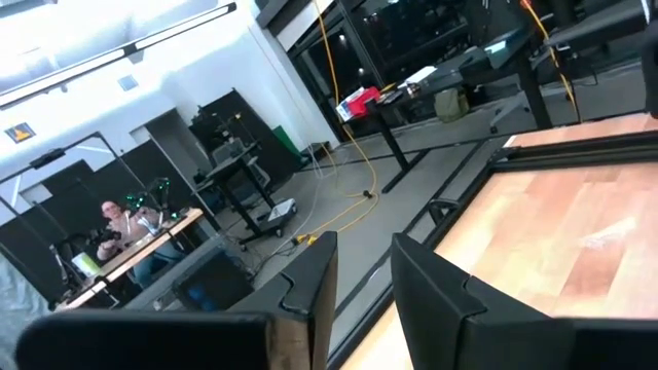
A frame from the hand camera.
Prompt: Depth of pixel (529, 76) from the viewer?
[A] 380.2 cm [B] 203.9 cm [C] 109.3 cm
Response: [B] 203.9 cm

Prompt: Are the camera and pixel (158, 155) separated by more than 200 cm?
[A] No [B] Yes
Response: [B] Yes

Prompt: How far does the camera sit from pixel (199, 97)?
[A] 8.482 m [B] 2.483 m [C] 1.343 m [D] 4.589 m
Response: [D] 4.589 m

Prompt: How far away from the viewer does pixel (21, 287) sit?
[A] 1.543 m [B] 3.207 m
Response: [B] 3.207 m

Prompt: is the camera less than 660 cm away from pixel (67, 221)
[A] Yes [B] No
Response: [A] Yes

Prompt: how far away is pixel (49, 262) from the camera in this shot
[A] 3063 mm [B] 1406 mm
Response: [A] 3063 mm

